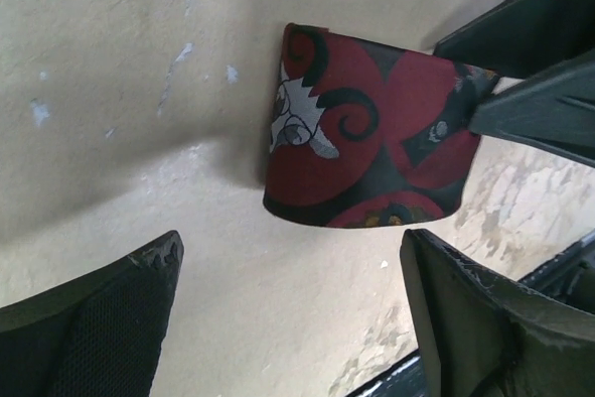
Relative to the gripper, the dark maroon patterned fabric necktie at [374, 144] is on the right.
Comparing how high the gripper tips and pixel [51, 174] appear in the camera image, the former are lower.
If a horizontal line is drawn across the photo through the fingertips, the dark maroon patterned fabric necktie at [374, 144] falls above it.
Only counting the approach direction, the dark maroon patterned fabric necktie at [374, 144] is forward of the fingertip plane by 37mm.
